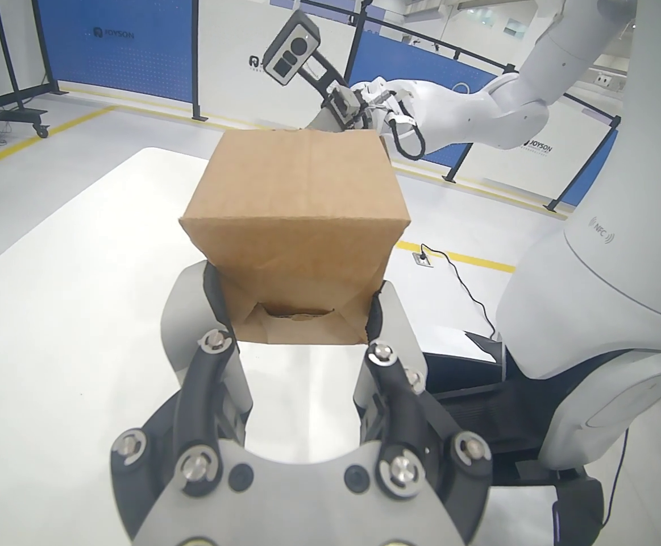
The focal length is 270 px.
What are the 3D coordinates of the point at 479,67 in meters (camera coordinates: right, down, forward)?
(1.433, -1.968, 2.717)

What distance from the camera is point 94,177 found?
5.013ft

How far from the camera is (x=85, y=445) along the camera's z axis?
19.8 cm

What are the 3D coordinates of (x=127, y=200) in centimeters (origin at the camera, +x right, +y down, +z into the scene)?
(-37.8, -13.7, 46.7)

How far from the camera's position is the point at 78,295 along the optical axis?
0.30 meters

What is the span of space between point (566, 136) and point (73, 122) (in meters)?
4.90

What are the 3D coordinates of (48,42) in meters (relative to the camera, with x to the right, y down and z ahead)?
(-2.740, -2.294, 2.179)

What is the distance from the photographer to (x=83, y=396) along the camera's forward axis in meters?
0.22

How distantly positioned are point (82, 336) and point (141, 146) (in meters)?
2.38

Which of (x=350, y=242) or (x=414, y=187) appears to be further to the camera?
(x=414, y=187)

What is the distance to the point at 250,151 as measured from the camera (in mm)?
116

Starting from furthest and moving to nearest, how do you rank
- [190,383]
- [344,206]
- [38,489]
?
[38,489] → [344,206] → [190,383]

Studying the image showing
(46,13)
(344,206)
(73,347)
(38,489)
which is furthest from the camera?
(46,13)

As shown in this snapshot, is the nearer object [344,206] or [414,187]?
[344,206]

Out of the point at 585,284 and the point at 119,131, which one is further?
the point at 119,131

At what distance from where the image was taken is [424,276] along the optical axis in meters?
1.72

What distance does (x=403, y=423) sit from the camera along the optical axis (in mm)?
68

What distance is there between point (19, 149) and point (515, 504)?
117.56 inches

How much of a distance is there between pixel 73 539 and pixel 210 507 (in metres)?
0.25

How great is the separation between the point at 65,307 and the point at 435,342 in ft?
2.71

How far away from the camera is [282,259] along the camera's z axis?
10.0 cm

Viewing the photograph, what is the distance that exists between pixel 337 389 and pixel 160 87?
11.488ft

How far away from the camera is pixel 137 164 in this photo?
57.3 cm
